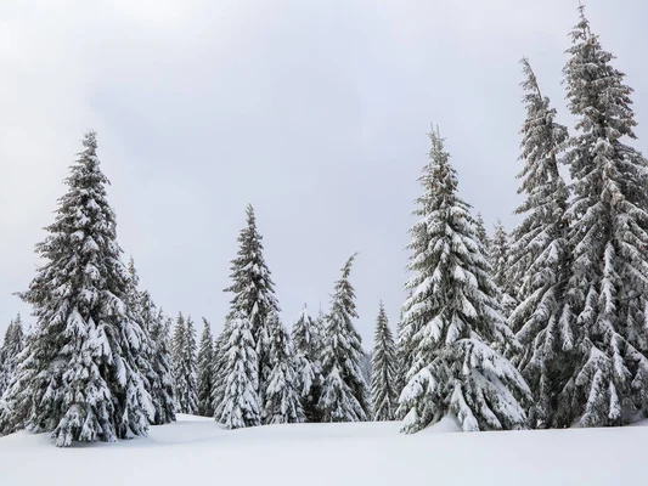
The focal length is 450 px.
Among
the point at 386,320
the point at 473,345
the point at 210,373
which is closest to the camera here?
the point at 473,345

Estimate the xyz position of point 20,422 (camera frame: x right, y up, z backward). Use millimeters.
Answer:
(-12091, -7137, -17859)

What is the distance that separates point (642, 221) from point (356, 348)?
73.2 ft

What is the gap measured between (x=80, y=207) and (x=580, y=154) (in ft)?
70.3

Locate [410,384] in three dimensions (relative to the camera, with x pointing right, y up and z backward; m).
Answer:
(3.11, -5.11, -16.21)

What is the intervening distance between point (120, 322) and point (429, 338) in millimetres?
13023

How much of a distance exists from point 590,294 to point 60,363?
20770 mm

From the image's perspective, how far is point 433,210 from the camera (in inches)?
727

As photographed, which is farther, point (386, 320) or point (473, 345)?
point (386, 320)

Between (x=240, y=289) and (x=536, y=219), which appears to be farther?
(x=240, y=289)

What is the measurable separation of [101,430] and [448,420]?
13135 millimetres

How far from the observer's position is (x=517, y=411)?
1595cm

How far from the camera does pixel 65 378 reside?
16.9 meters

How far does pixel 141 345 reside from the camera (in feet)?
66.7

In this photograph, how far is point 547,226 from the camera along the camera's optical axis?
19590 millimetres

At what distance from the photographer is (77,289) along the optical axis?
1867 centimetres

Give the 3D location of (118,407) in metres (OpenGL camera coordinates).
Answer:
(-8.64, -6.93, -18.88)

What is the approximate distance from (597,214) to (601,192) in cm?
105

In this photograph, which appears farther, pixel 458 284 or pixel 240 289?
pixel 240 289

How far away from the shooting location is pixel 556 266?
18981 mm

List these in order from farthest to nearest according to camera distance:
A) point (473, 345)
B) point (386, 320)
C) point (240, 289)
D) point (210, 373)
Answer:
point (210, 373)
point (386, 320)
point (240, 289)
point (473, 345)

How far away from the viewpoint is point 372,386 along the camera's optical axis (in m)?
46.4

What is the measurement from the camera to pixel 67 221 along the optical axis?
19361 millimetres
